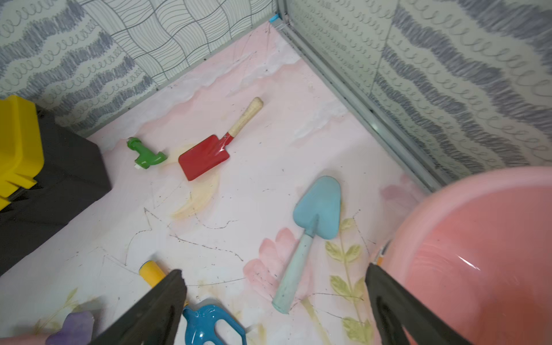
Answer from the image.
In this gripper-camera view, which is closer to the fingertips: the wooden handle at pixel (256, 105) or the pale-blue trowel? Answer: the pale-blue trowel
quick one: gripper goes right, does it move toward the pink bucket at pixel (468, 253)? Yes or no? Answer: yes
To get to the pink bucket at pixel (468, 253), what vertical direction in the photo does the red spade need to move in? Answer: down
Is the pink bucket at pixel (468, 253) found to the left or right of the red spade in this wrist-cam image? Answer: right
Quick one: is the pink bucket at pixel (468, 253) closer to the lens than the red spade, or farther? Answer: closer
